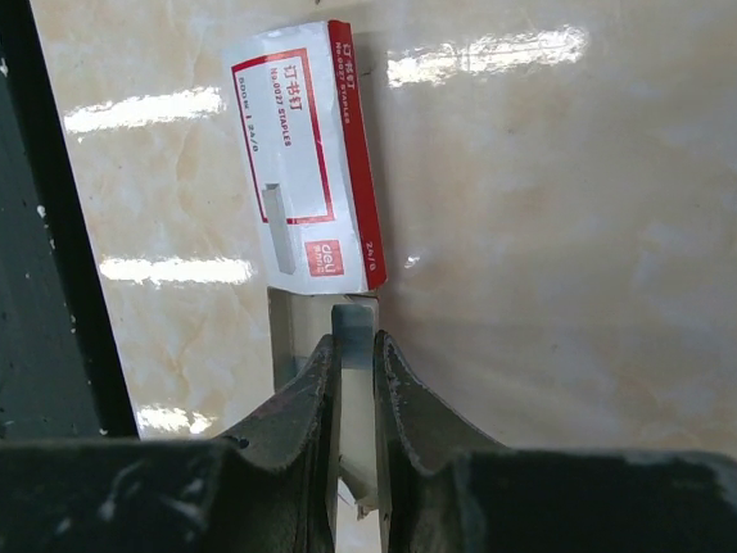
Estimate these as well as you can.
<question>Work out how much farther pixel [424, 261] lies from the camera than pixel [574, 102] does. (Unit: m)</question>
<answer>0.027 m</answer>
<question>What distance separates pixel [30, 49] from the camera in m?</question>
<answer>0.185 m</answer>
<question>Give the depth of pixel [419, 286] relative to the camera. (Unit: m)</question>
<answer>0.150 m</answer>
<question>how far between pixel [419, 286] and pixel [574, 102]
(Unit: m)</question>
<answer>0.064 m</answer>
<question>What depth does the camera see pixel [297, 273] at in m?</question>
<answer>0.142 m</answer>
